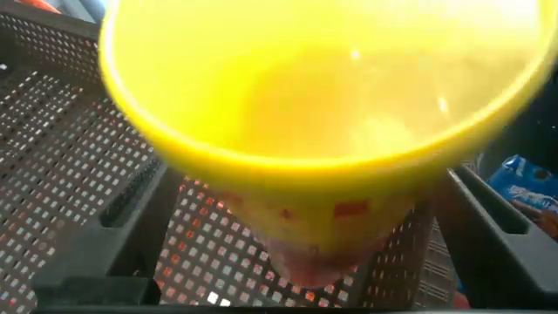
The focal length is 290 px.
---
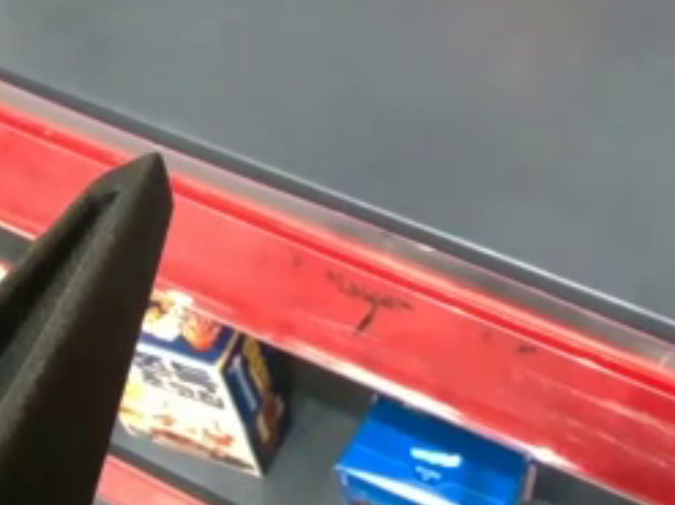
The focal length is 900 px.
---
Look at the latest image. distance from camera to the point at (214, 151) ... 10.8 in.
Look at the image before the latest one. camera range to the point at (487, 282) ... 3.1 in.
